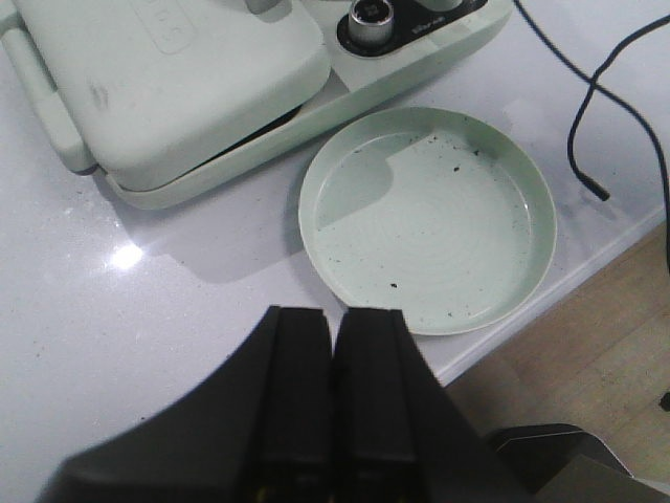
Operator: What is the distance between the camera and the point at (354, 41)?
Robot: It's about 38.4 cm away.
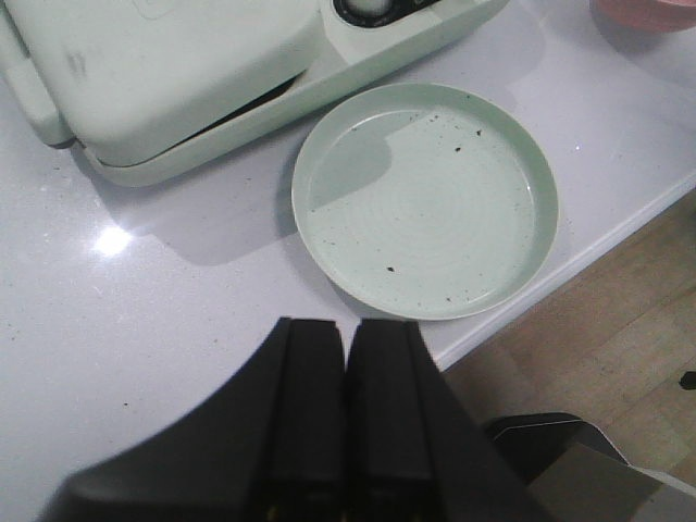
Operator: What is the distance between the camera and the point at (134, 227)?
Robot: It's about 37.2 cm away.
